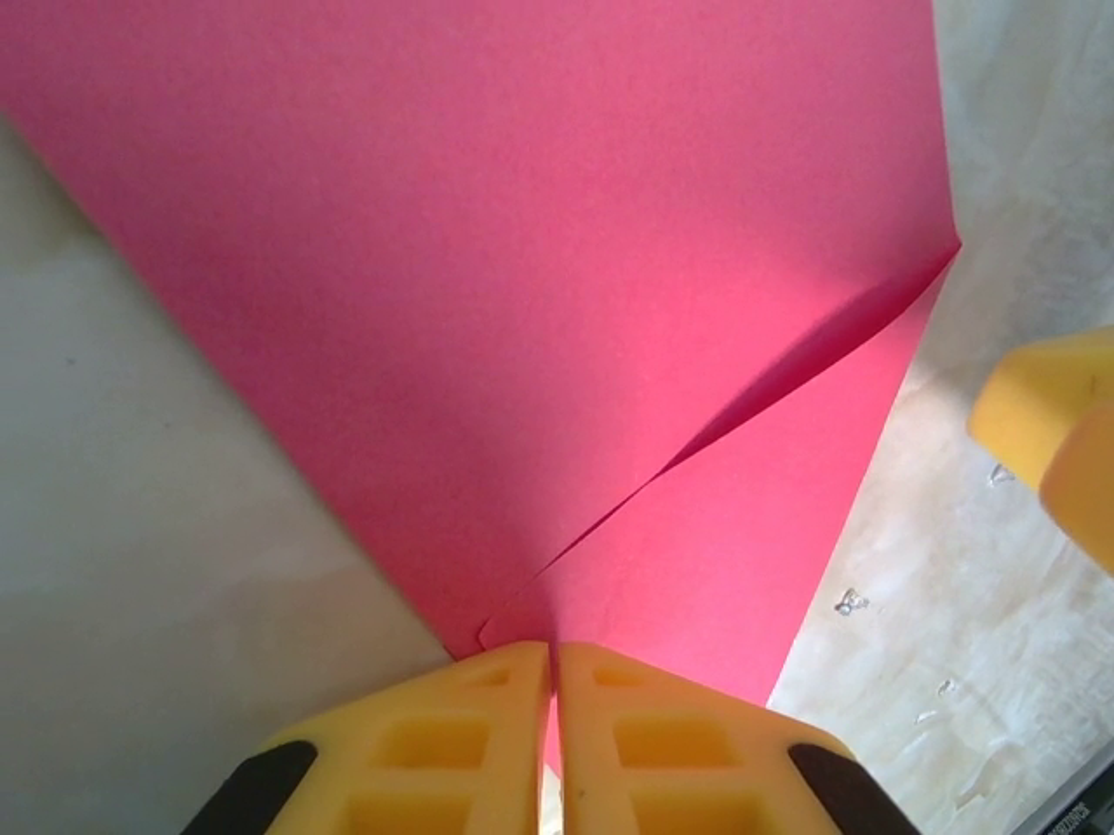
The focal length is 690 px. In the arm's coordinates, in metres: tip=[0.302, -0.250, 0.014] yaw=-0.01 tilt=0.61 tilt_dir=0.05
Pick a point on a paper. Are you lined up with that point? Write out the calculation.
Paper: pixel (516, 256)
Going straight down, the gripper lands at: (550, 672)
Gap right in the picture ≈ -0.005 m
Gap up in the picture ≈ 0.057 m
Picture right, in the arm's axes = (cos(yaw), sin(yaw)) = (cos(-0.01), sin(-0.01)) = (1.000, -0.010)
Picture up, in the arm's axes = (-sin(yaw), cos(yaw)) = (0.010, 1.000)
Move = gap right × picture right + gap up × picture up = -0.005 × (1.000, -0.010) + 0.057 × (0.010, 1.000) = (-0.004, 0.057) m
Goal = tip + move = (0.302, -0.250) + (-0.004, 0.057) = (0.298, -0.193) m
Distance to move = √((-0.004)² + 0.057²) = 0.057 m
Lined up (within 0.02 m)? 0.057 ≥ 0.02, so no
